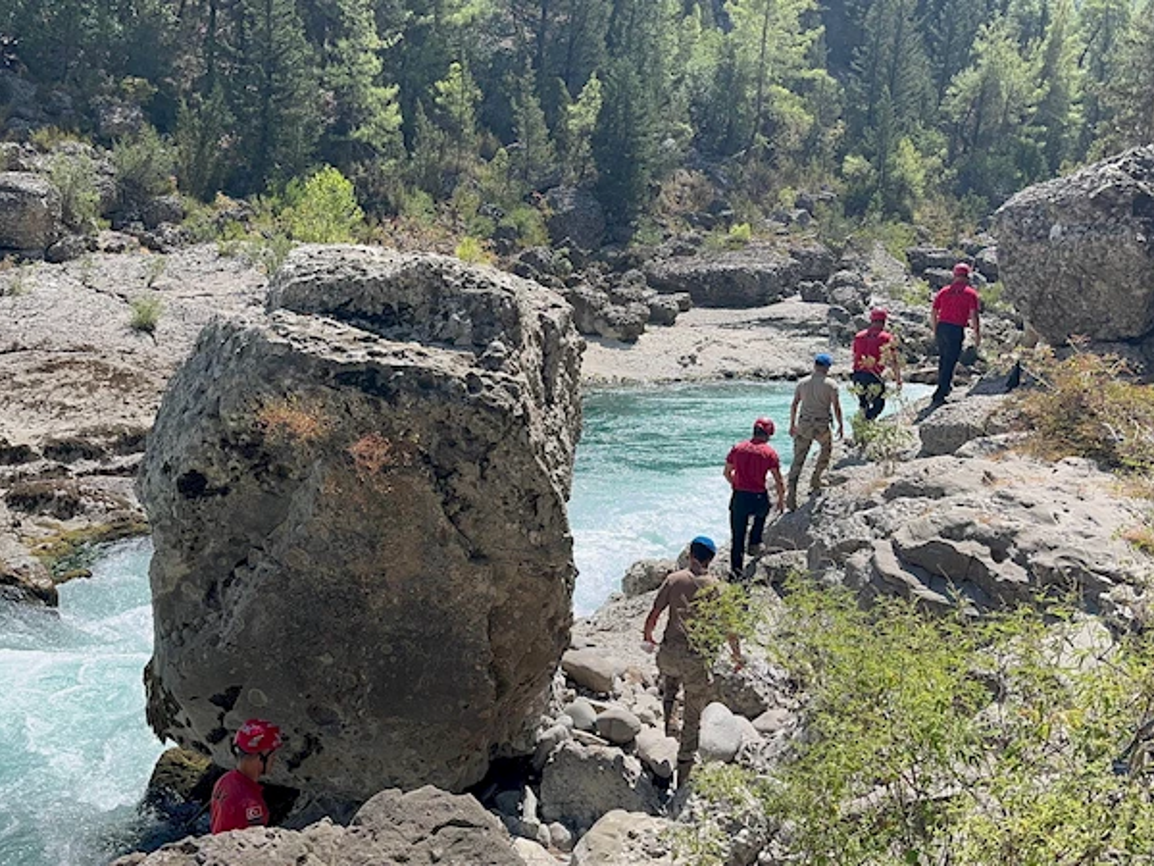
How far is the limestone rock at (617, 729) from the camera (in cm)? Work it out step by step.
Opposite edges: (593, 725), (641, 725)
Physical size ≈ 37.3 cm
Size in the image = 641 − 593 = 48 px
Focal length ≈ 1080 px
Depth = focal length × physical size / size in the image = 1080 × 37.3 / 48 = 839.2 cm
